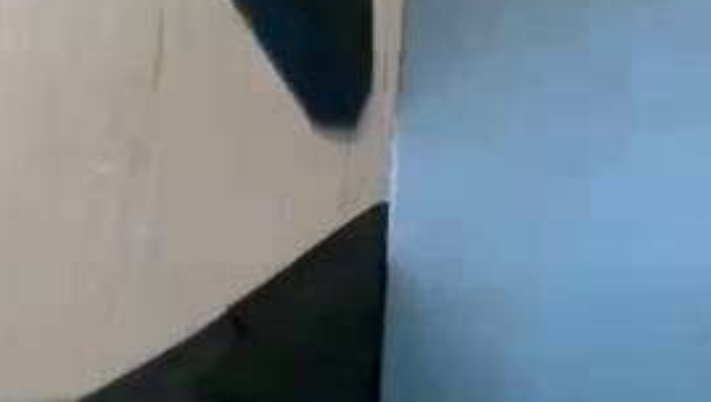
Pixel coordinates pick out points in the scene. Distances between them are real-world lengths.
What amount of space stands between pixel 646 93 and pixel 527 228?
0.064ft

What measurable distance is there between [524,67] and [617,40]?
1.1 cm

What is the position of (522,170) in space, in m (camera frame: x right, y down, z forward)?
(0.017, -0.003, 0.087)

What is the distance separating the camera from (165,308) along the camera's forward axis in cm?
14.0

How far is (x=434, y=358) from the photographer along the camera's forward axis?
85mm

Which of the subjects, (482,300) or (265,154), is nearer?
(482,300)

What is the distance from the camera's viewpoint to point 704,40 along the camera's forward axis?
0.286 ft

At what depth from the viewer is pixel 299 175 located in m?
0.139

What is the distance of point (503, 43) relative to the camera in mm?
91

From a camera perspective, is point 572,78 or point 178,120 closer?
point 572,78

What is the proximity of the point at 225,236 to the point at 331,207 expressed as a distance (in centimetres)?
1.7

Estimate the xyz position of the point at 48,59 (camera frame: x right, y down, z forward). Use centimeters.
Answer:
(-4.8, -2.3, 14.9)

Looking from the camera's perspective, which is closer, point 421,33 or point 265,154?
point 421,33

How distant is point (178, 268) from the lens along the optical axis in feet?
0.461

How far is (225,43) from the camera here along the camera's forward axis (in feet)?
0.478

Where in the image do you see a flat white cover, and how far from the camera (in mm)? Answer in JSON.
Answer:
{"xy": [614, 210], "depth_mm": 85}

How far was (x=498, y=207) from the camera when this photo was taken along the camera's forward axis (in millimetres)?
87
